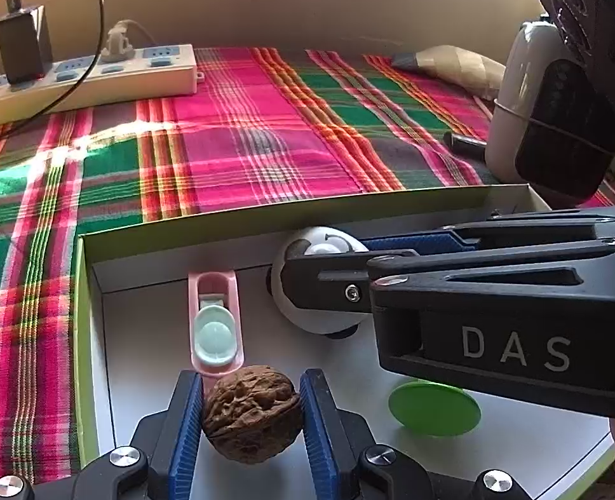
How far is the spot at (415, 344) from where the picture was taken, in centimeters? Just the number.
7.2
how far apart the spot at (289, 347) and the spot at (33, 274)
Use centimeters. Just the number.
12.3
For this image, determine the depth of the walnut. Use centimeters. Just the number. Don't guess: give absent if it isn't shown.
10.0
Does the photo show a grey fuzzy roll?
No
